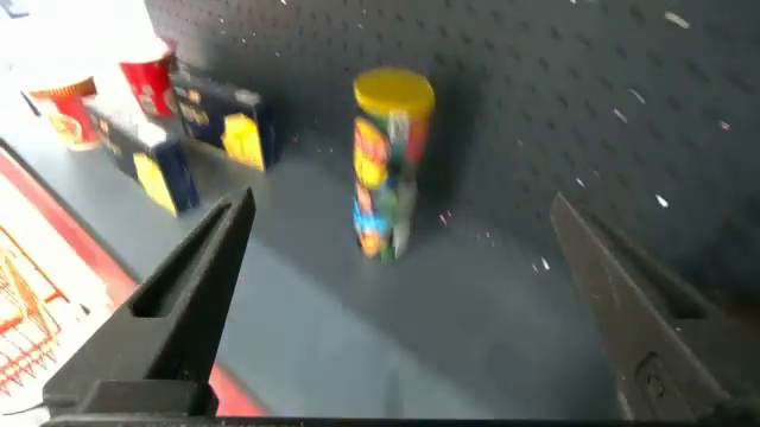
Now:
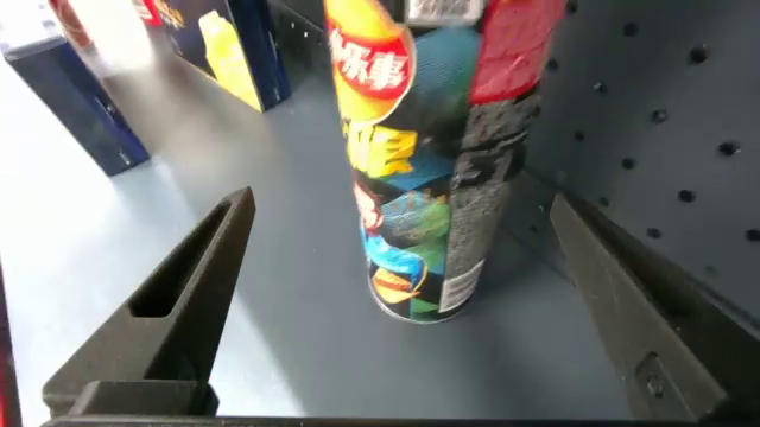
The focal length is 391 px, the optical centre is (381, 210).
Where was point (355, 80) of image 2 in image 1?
[375, 151]
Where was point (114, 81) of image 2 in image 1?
hidden
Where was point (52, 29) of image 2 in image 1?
[153, 132]
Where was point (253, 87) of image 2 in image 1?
[261, 156]
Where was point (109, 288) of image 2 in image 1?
hidden
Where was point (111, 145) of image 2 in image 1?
[185, 198]
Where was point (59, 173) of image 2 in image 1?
[130, 224]
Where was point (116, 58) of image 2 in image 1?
hidden
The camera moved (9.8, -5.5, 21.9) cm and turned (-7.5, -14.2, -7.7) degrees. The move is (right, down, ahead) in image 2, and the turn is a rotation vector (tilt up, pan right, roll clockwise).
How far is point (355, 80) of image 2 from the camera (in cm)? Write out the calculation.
Same point in image 1: (375, 151)
Lens distortion: small
With the camera's turn undone = (375, 151) rotated by (7.5, 14.2, 7.7) degrees = (487, 101)
Shift in x = 487 − 355 = 132 px
Pixels from centre = 487 − 381 = 106 px
Depth = (focal length × move right − pixels from centre × move ahead) / shift = (391 × 9.8 − 106 × 21.9) / 132 = (3831.8 − 2321.4) / 132 = 1510.4 / 132 = 11.4 cm
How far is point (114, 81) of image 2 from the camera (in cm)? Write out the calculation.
Same point in image 1: hidden, so can't triangulate
Depth by eye ≈ 43.3 cm
